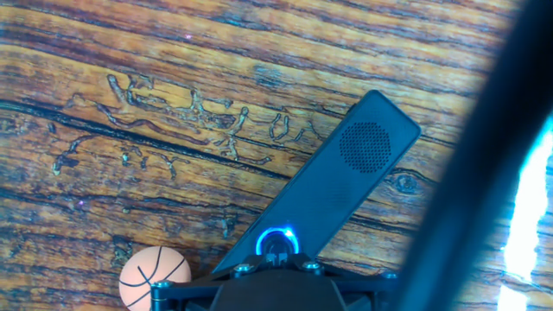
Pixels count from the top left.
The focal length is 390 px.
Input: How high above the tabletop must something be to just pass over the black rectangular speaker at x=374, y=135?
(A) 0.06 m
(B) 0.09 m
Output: A
